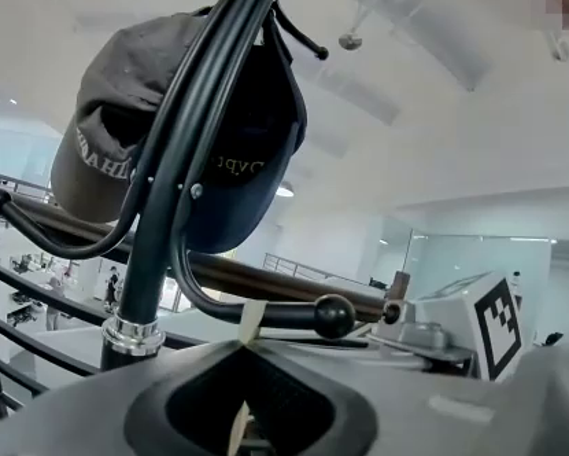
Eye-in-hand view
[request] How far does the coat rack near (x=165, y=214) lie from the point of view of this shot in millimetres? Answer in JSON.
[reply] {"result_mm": 126}
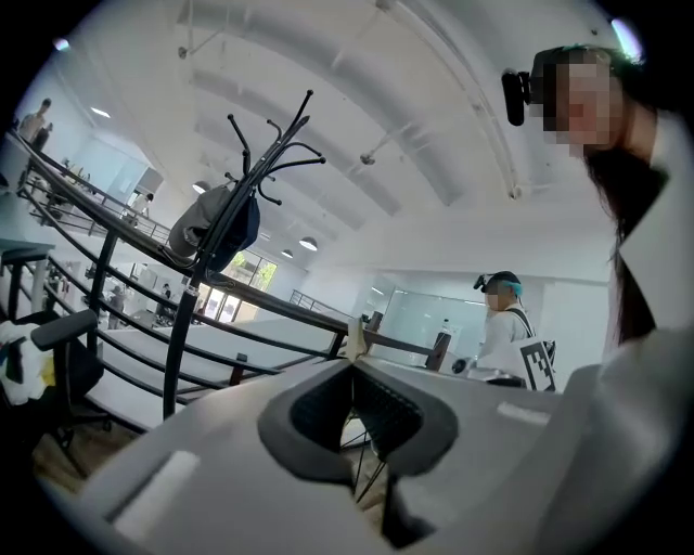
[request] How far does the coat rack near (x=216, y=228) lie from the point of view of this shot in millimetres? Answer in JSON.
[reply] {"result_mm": 394}
